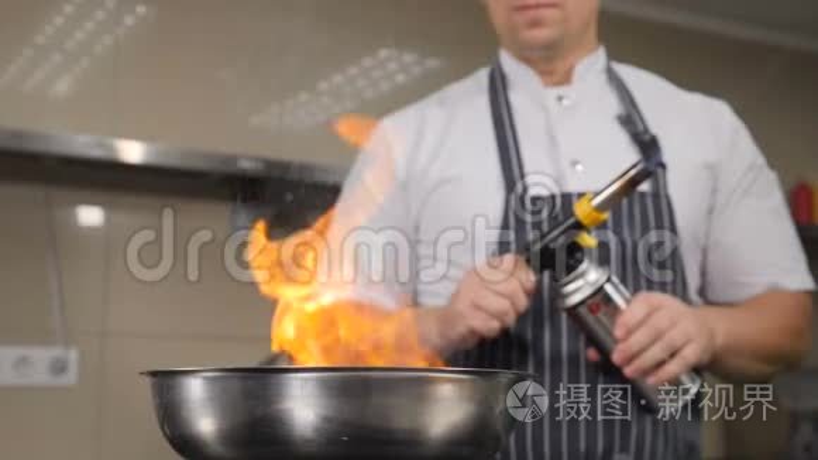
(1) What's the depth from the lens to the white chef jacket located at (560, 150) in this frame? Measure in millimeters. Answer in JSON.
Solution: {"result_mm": 1790}
